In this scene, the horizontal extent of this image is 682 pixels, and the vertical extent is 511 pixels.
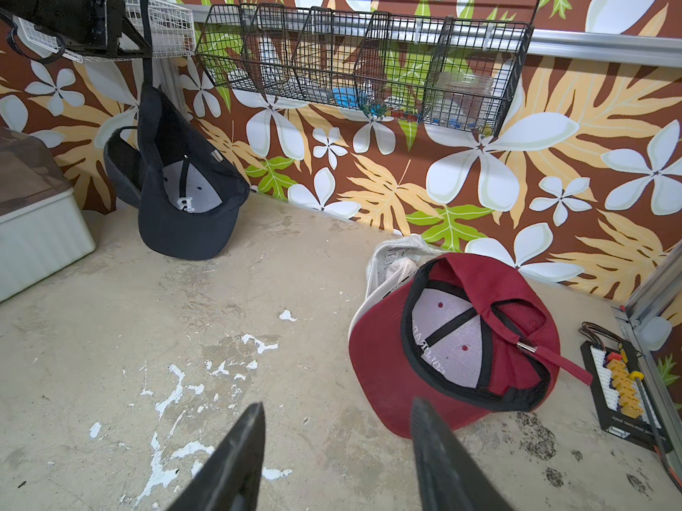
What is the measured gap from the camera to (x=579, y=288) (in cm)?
63.2

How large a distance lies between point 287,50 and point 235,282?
485mm

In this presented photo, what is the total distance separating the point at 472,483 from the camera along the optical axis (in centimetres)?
6.3

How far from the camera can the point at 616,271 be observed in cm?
58.6

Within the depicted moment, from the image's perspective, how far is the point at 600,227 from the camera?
0.560 metres

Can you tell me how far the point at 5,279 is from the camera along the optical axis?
46.7 centimetres

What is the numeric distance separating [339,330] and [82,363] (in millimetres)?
380

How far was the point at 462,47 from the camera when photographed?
483 millimetres

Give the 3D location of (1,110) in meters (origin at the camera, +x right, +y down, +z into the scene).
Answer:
(-0.647, -0.258, 0.534)

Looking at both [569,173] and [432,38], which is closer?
[432,38]

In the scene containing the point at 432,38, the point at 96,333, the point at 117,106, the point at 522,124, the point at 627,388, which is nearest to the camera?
the point at 627,388

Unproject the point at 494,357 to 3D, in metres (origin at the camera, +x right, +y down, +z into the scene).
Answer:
(0.213, 0.133, 0.404)

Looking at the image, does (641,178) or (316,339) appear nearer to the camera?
(316,339)

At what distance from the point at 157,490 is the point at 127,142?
2.533 ft

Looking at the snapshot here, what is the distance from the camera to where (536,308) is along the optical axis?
37.8 centimetres

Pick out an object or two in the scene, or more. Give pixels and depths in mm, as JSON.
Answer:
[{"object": "navy cap", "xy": [189, 222], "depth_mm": 552}, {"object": "red cap", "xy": [385, 399], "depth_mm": 378}]

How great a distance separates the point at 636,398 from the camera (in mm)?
401

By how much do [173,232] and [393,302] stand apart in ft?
1.456
